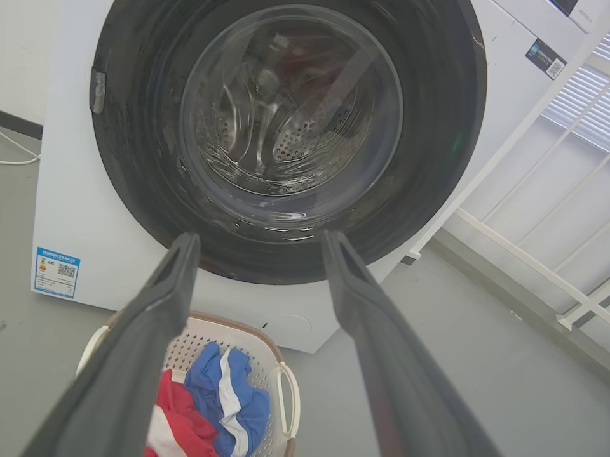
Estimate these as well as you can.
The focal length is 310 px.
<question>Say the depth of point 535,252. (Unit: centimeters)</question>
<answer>About 178.3 centimeters</answer>
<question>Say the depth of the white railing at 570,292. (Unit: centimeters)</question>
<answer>About 173.3 centimeters</answer>
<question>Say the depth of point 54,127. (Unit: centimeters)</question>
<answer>About 36.5 centimeters</answer>
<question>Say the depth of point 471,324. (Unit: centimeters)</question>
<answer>About 133.2 centimeters</answer>
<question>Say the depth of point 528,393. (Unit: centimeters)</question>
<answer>About 113.1 centimeters</answer>
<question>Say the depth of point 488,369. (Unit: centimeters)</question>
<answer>About 113.5 centimeters</answer>
